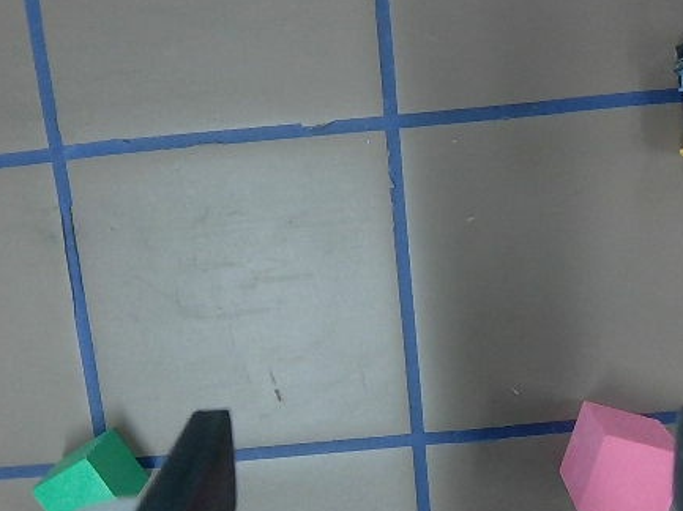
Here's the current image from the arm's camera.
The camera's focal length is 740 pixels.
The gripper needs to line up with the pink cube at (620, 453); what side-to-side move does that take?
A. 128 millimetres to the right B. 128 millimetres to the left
A
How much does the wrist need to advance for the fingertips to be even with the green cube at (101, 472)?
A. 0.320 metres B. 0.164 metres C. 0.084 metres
A
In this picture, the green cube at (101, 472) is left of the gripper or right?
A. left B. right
A
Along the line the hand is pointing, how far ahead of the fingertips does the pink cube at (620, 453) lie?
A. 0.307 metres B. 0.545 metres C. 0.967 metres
A
